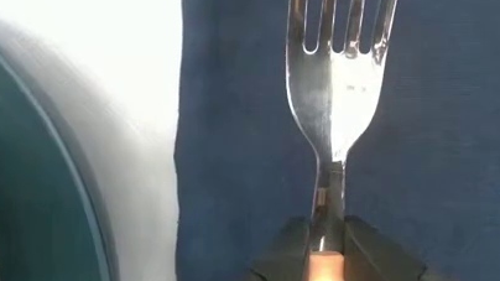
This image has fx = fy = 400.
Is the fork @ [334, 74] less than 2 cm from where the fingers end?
No.
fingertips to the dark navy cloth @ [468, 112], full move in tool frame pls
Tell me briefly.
4.6 cm to the right, 2.7 cm up and 2.4 cm forward in the hand's frame.
